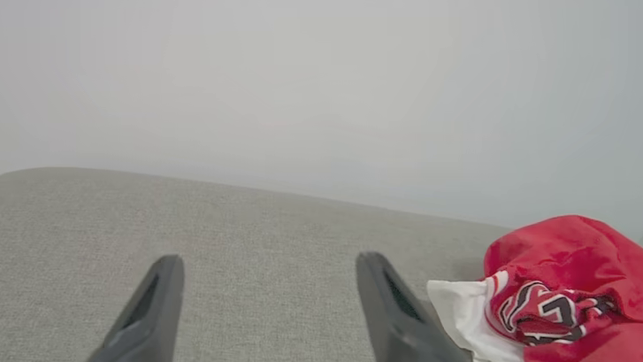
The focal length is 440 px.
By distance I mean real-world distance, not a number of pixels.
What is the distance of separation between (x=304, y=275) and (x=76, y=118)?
1.474ft

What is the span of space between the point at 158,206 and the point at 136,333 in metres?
0.39

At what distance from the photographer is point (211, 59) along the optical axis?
59.5 centimetres

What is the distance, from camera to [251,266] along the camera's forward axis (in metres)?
0.37

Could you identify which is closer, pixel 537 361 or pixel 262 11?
pixel 537 361

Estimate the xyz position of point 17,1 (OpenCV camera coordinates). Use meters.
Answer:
(-0.395, -0.236, 0.527)

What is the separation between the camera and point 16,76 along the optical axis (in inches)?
22.33

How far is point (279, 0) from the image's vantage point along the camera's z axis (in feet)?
1.89

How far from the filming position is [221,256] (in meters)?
0.38

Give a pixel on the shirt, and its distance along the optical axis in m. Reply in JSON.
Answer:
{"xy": [600, 319], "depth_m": 0.296}

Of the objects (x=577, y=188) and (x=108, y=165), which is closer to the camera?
(x=108, y=165)

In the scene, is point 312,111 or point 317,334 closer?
point 317,334

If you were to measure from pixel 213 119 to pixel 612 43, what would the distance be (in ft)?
1.93

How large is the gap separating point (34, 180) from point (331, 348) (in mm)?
387

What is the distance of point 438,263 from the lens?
1.425ft

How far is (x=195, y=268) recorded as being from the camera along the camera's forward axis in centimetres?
35.6

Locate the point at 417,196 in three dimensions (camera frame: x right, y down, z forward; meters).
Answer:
(0.156, 0.028, 0.741)

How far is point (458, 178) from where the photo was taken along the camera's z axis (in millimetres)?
736
